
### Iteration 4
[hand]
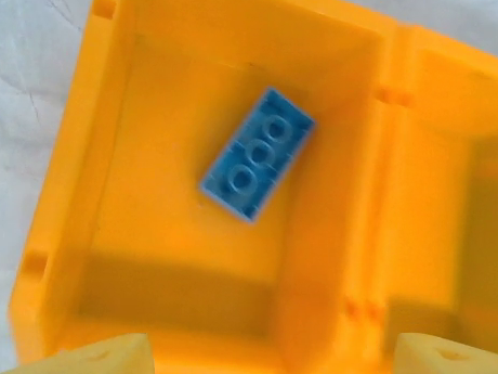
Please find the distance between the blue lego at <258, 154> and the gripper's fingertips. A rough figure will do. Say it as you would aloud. thirteen centimetres

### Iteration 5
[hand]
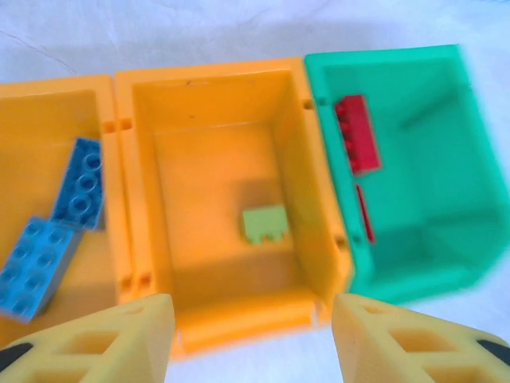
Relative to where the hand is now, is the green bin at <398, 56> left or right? right

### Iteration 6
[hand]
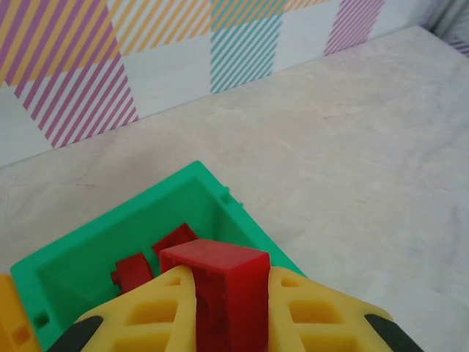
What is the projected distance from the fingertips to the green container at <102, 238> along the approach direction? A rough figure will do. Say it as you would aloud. seven centimetres

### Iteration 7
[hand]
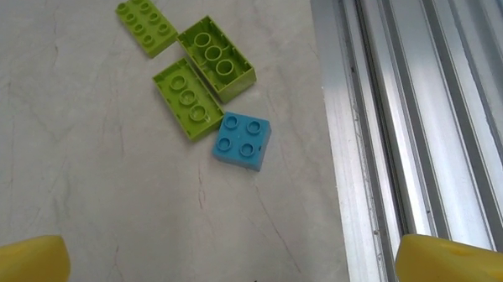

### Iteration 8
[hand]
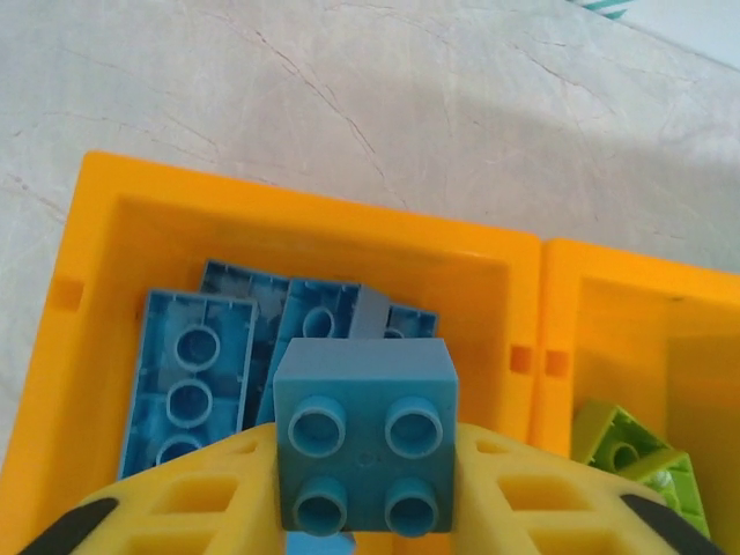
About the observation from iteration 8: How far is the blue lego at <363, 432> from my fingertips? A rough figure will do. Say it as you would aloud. two centimetres
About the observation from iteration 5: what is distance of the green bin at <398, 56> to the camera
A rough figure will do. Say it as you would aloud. twenty-two centimetres
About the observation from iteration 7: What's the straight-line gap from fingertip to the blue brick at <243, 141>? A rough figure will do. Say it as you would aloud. thirteen centimetres
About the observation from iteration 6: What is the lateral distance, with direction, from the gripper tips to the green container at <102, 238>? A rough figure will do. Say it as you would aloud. eight centimetres to the left
